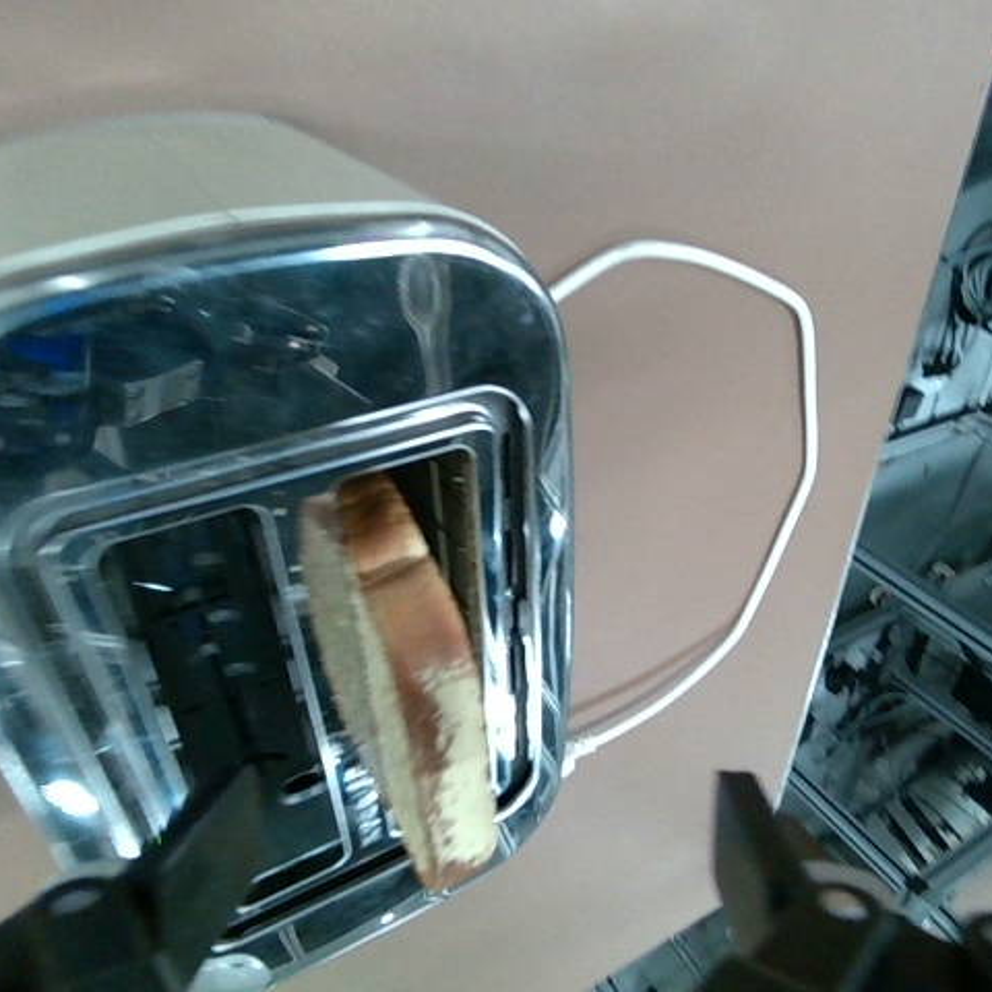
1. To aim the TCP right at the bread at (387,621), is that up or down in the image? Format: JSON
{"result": "up"}
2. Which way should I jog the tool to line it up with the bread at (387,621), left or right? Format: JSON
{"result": "left"}
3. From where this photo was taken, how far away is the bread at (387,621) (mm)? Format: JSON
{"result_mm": 181}
